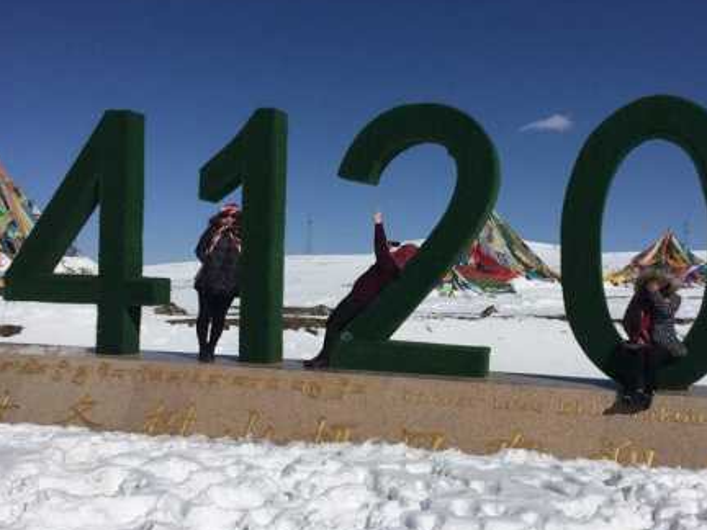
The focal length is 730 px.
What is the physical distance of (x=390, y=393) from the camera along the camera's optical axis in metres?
6.26

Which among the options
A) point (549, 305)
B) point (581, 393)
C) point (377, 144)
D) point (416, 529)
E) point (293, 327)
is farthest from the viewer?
point (549, 305)

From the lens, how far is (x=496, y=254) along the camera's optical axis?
3259 centimetres

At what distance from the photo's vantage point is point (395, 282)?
22.3ft

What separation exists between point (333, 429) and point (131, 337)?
2.66 meters

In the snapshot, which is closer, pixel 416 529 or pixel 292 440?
pixel 416 529

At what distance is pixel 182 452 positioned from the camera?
564cm

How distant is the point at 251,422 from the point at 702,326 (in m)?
3.89

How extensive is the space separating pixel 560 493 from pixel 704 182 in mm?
2935

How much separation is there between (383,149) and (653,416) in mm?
3329

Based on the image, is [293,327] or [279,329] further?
[293,327]

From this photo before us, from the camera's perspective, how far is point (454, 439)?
19.4 feet

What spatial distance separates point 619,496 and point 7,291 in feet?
21.4

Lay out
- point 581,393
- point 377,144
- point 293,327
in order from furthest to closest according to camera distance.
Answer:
1. point 293,327
2. point 377,144
3. point 581,393

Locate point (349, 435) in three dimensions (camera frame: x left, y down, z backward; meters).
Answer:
(0.03, 1.44, -6.14)

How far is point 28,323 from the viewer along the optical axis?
18.2 m

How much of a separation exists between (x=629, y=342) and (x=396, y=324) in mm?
2069

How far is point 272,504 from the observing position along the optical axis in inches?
174

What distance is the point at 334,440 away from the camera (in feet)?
20.2

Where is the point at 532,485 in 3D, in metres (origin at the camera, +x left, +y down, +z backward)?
(-1.17, 1.44, -4.72)

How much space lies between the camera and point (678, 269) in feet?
107

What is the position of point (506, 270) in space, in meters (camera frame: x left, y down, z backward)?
(-6.46, 0.24, -30.65)

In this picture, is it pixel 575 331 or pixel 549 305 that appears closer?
pixel 575 331
